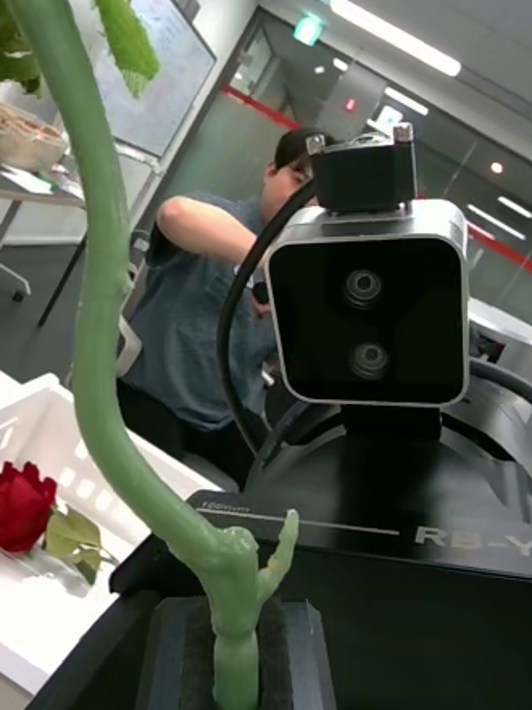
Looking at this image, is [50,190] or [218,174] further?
[218,174]

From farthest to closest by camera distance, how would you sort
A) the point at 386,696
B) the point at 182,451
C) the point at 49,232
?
the point at 49,232, the point at 182,451, the point at 386,696

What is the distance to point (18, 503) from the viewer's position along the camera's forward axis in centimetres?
59.4

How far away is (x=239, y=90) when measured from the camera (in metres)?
5.769

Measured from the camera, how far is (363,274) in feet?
0.434

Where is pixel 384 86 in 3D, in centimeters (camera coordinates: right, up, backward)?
(108.0, 245.9, -560.8)

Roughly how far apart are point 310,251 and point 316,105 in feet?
19.812

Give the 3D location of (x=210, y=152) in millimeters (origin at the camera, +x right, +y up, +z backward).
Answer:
(-527, 1932, -5844)

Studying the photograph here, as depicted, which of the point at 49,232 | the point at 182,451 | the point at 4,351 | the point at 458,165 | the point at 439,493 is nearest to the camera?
the point at 439,493

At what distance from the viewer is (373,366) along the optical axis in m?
0.145

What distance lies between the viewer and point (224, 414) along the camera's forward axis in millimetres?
1574

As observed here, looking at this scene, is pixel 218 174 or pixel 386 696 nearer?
pixel 386 696

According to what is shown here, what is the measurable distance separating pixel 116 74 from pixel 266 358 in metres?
2.567

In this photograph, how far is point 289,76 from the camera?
5.693 meters

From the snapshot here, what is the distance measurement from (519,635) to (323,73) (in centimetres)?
615.7

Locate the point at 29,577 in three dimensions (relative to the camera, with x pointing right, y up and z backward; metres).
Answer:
(-0.220, -0.207, -0.596)

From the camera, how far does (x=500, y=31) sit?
12.594 ft

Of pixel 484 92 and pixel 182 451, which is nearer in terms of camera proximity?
pixel 182 451

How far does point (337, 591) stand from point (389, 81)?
20.109 ft

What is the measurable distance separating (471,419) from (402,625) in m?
0.077

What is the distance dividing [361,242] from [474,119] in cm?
605.7

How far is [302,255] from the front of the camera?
0.440 feet

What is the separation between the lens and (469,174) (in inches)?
221.23
